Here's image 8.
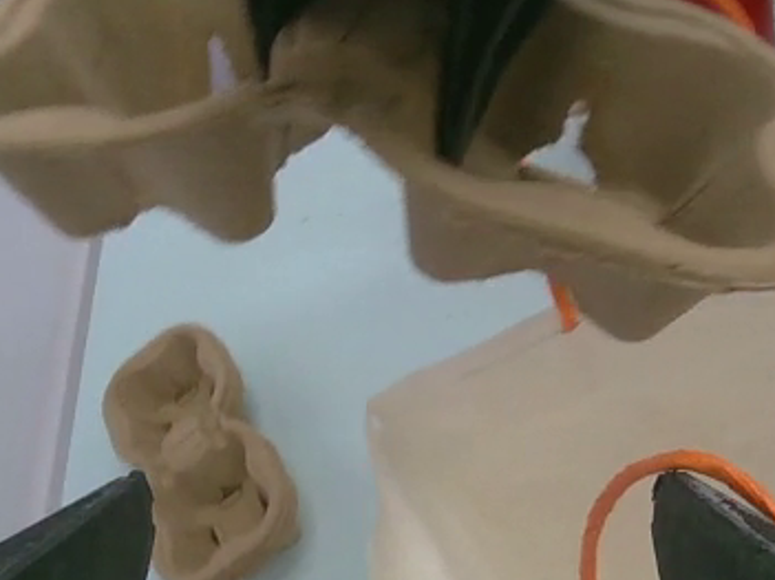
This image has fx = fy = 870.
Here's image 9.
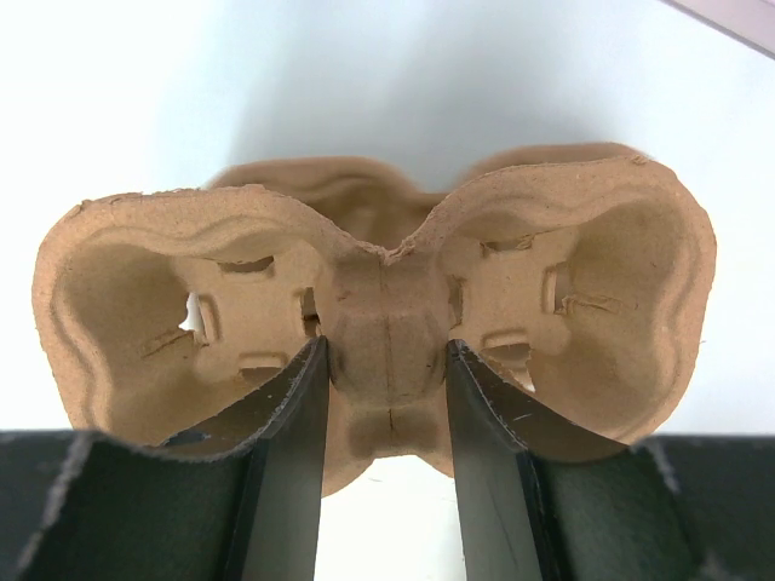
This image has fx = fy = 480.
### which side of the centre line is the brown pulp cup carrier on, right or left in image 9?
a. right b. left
a. right

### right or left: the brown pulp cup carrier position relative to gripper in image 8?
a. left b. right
a. left

